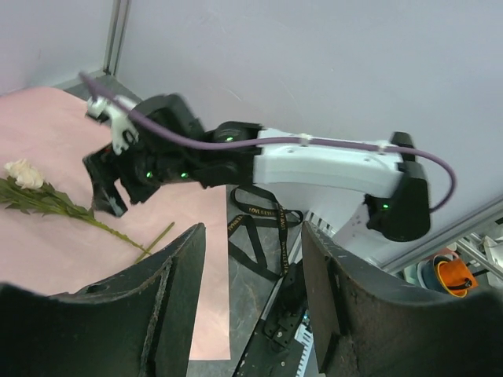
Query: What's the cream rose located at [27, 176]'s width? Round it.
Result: approximately 0.05 meters
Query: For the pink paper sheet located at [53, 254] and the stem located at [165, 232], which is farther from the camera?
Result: the stem
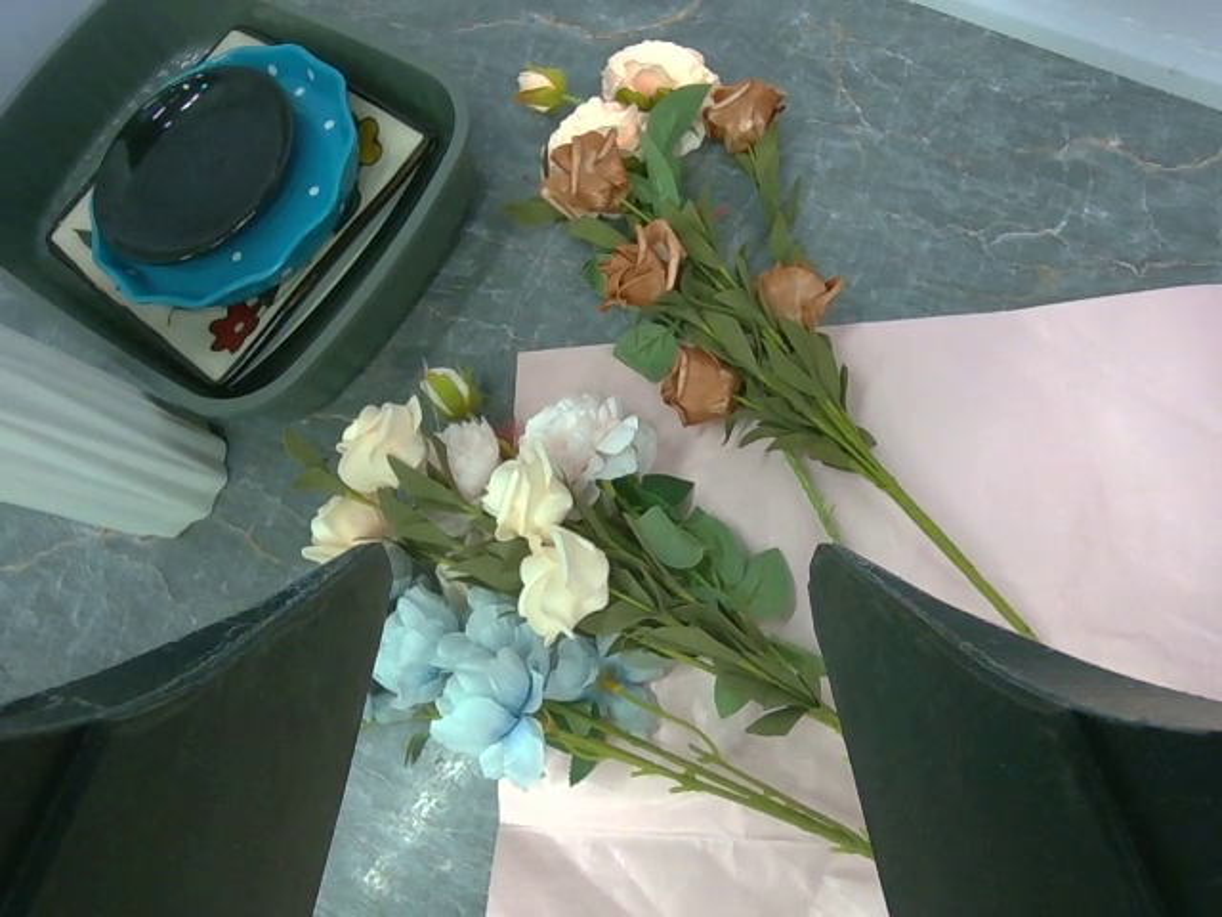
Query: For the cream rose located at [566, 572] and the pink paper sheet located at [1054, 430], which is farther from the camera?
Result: the pink paper sheet
